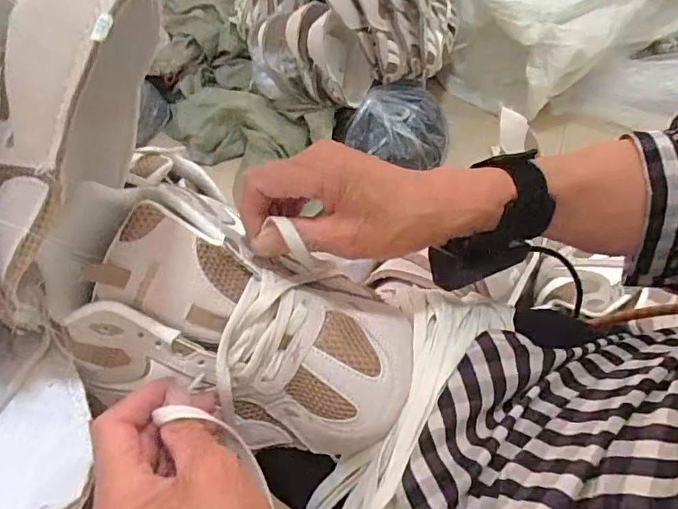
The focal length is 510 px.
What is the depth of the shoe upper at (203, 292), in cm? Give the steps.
Edges: (41, 264), (411, 378)
Actual span ≈ 23.6 cm
Apparent span = √((411 - 41)² + (378 - 264)²) = 387 px
Distance = focal length × actual span / apparent span = 510 × 23.6 / 387 = 31.1 cm
